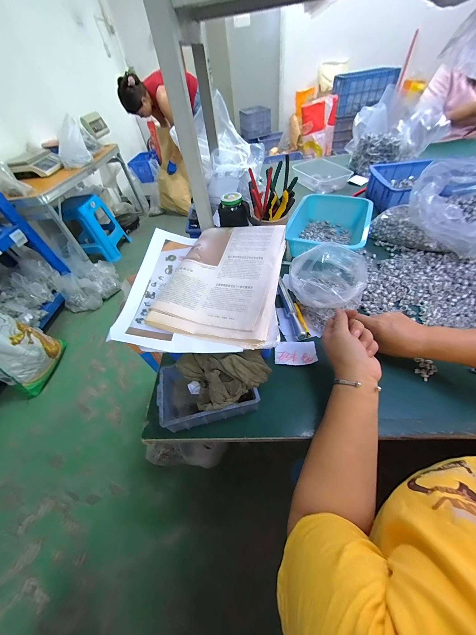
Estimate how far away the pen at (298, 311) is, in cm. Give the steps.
Edge pixels: (289, 290), (308, 338)
True size across the view ≈ 11.1 cm
Size in the image = √((308 - 289)² + (338 - 290)²) = 52 px
Focal length ≈ 220 px
Distance from the camera = focal length · true size / size in the image = 220 · 11.1 / 52 = 47.0 cm
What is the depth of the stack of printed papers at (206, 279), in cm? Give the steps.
Edge pixels: (149, 309), (274, 309)
True size across the view ≈ 23.4 cm
Size in the image = 274 - 149 = 125 px
Distance from the camera = focal length · true size / size in the image = 220 · 23.4 / 125 = 41.2 cm
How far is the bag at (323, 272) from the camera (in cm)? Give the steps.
Edge pixels: (289, 276), (367, 276)
True size across the view ≈ 16.1 cm
Size in the image = 367 - 289 = 78 px
Distance from the camera = focal length · true size / size in the image = 220 · 16.1 / 78 = 45.4 cm
